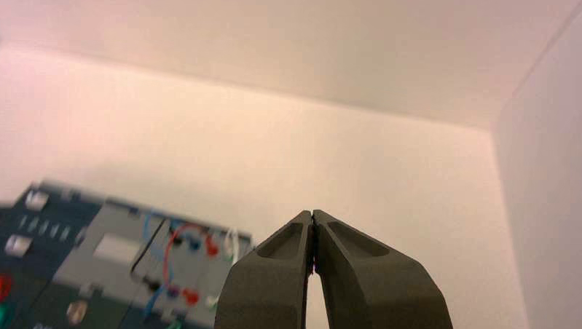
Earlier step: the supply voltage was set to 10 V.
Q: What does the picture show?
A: A dark gripper points toward a plain pale wall, with a blurry grey panel holding coloured wires and knobs at the lower left.
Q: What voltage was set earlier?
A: 10 V
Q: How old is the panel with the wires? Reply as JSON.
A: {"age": null, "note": "can't tell from the photo"}
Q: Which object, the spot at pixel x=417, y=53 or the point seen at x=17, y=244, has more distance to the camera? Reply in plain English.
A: Ranking the spot at pixel x=417, y=53 and the point seen at x=17, y=244 by depth, the farther comes out as the spot at pixel x=417, y=53.
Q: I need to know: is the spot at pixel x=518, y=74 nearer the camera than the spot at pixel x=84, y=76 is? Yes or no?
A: yes
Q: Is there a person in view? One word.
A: No
